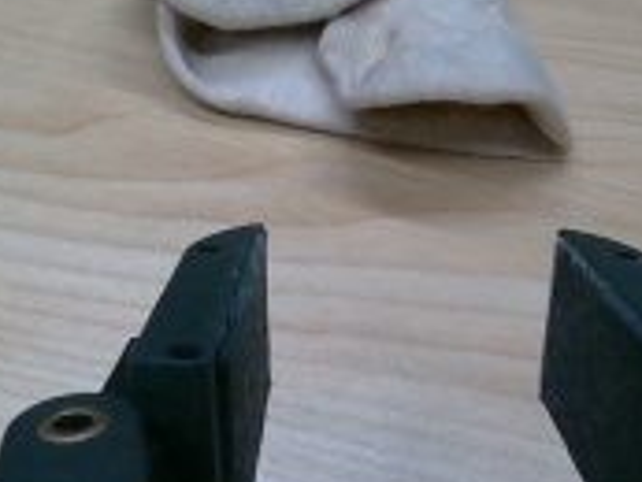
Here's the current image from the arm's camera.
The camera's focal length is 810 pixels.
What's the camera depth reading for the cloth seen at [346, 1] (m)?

0.219 meters

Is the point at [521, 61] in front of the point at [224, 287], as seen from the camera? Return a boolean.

False

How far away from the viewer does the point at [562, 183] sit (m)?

0.197 meters

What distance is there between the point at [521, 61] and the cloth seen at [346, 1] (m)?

0.054 meters

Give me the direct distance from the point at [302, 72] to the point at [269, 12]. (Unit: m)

0.018 meters

